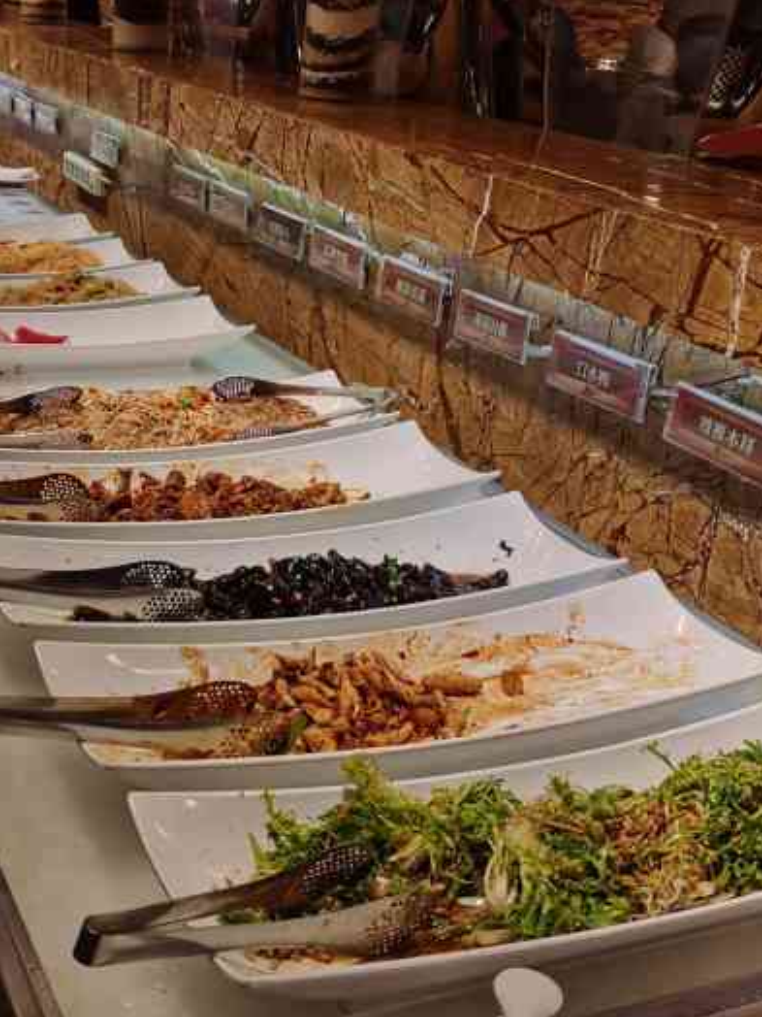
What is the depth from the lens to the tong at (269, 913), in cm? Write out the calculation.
Edges: (77, 933), (422, 903)
Actual size across the line of sight ≈ 20.1 cm
Size in the image = sqrt((422 - 77)^2 + (933 - 903)^2) = 346 px
Focal length ≈ 1410 px
Distance = focal length * actual size / size in the image = 1410 * 20.1 / 346 = 81.9 cm
